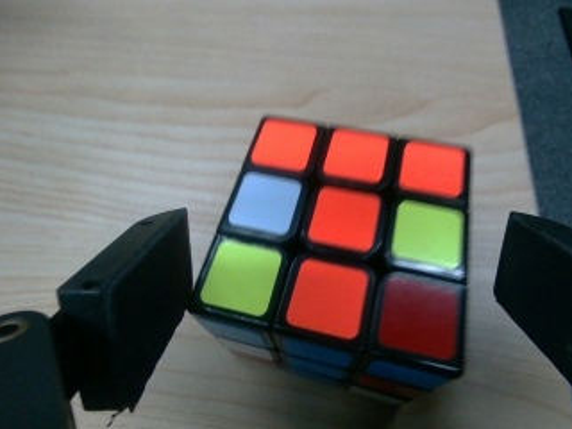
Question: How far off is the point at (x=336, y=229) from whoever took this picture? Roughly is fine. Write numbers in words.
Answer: Four inches.

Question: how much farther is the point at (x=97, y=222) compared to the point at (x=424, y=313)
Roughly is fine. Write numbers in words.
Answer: Three inches.

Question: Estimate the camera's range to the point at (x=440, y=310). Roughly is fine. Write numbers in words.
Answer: Four inches.

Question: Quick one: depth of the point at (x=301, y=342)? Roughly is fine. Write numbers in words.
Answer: Four inches.

